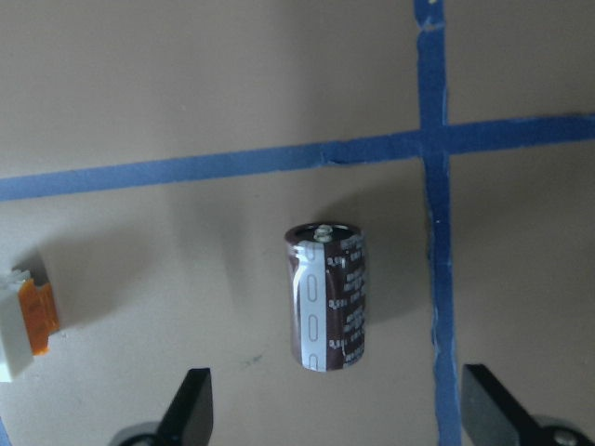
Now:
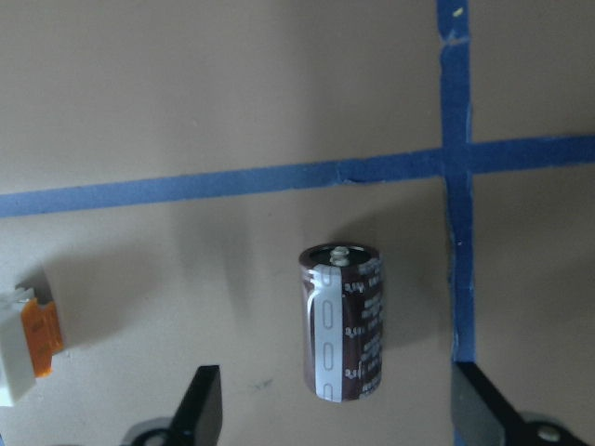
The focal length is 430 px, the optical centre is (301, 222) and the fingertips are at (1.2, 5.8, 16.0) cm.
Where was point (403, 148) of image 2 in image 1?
[383, 130]
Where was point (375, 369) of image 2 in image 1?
[358, 340]
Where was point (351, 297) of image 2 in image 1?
[334, 271]
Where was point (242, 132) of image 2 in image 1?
[230, 116]
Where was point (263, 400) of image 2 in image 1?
[253, 375]
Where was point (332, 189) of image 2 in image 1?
[316, 170]
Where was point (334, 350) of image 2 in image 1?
[318, 322]
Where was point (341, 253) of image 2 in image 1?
[325, 231]
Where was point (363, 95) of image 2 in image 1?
[345, 80]
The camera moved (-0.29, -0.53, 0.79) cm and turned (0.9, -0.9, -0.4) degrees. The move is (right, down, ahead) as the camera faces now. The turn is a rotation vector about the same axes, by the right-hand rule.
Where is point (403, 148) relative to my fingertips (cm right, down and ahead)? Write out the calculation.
Same point in image 1: (383, 130)
Lens distortion: small
Without the rotation = (383, 130) rotated by (-0.9, 0.9, 0.4) degrees = (390, 137)
Shift in x = 390 - 403 = -13 px
Pixels from centre = 390 - 301 = 89 px
Depth = (focal length * move right - pixels from centre * move ahead) / shift = (430 * (-0.29) - 89 * 0.79) / (-13) = (-124.7 - 70.31) / (-13) = -195.01 / (-13) = 15.0 cm
Right of the camera = (x - centre x) * depth / focal length = (403 - 301) * 15.0 / 430 = 3.6 cm
Down from the camera = (y - centre y) * depth / focal length = (148 - 222) * 15.0 / 430 = -2.6 cm
Offset = (right, down, depth) - fingertips = (3.6, -2.6, 15.0) - (1.2, 5.8, 16.0) = (2.4, -8.4, -1.0) cm
Between the fingers? no
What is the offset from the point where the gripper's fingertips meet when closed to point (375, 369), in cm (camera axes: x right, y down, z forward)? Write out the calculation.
Same point in image 1: (358, 340)
Lens distortion: small
Without the rotation = (358, 340) rotated by (-0.9, 0.9, 0.4) degrees = (364, 348)
Shift in y = 348 - 369 = -21 px
Pixels from centre = 348 - 222 = 126 px
Depth = (focal length * move down - pixels from centre * move ahead) / shift = (430 * (-0.53) - 126 * 0.79) / (-21) = (-227.9 - 99.54) / (-21) = -327.44 / (-21) = 15.6 cm
Right of the camera = (x - centre x) * depth / focal length = (375 - 301) * 15.6 / 430 = 2.7 cm
Down from the camera = (y - centre y) * depth / focal length = (369 - 222) * 15.6 / 430 = 5.3 cm
Offset = (right, down, depth) - fingertips = (2.7, 5.3, 15.6) - (1.2, 5.8, 16.0) = (1.5, -0.5, -0.4) cm
Between the fingers? yes
